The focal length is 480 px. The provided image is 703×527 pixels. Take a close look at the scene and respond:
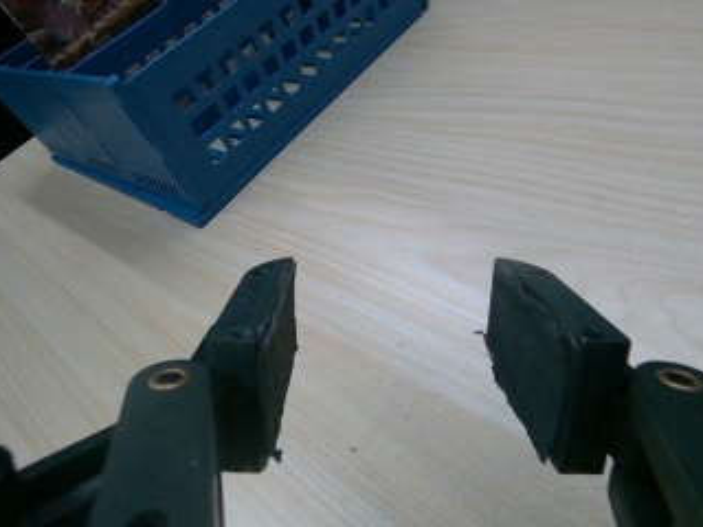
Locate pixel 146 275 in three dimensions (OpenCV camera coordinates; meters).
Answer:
(-0.117, 0.007, 0.271)

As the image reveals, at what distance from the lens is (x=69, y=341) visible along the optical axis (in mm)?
254

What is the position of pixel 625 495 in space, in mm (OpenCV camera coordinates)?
(38, 32, 66)

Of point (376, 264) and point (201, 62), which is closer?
point (376, 264)

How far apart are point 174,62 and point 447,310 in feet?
0.61

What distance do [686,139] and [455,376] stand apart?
151 mm

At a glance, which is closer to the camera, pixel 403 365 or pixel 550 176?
pixel 403 365

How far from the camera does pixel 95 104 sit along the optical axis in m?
0.26

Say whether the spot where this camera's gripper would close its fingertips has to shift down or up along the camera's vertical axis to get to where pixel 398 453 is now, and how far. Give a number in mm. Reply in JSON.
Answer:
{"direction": "down", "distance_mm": 57}

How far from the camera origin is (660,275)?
0.17 m

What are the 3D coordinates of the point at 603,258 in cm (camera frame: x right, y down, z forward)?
(9.7, -0.2, 18.4)

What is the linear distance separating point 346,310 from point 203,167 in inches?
5.22

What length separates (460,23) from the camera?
0.35 metres

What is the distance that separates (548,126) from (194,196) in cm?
19.8

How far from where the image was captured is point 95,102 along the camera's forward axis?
0.26 metres

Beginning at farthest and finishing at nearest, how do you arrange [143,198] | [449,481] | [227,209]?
1. [143,198]
2. [227,209]
3. [449,481]

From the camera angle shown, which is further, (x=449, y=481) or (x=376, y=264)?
(x=376, y=264)

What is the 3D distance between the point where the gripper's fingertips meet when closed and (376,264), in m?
0.11

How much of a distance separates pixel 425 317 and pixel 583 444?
0.12 metres

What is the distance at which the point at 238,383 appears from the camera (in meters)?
0.07

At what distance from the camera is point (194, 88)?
0.26 metres

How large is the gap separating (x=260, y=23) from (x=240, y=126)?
6.5 cm

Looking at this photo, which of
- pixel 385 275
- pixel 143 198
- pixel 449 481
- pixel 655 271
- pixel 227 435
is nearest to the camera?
pixel 227 435

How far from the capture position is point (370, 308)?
204mm

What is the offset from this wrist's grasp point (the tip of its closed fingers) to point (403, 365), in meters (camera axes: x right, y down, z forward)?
(0.011, 0.032, 0.069)

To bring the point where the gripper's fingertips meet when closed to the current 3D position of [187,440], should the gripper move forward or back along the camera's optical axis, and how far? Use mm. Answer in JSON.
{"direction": "back", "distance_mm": 56}

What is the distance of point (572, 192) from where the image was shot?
21.0cm
